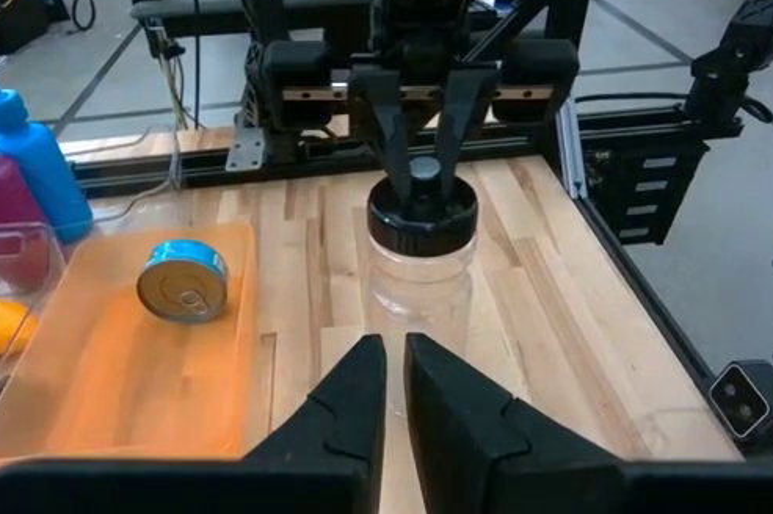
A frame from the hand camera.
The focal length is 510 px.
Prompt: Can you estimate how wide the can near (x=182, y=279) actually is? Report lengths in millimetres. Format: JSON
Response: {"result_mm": 81}

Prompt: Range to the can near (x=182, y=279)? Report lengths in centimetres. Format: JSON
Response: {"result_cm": 48.5}

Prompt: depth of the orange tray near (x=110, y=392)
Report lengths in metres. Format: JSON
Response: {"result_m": 0.465}

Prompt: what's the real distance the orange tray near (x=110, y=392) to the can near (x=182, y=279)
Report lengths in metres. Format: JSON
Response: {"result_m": 0.122}

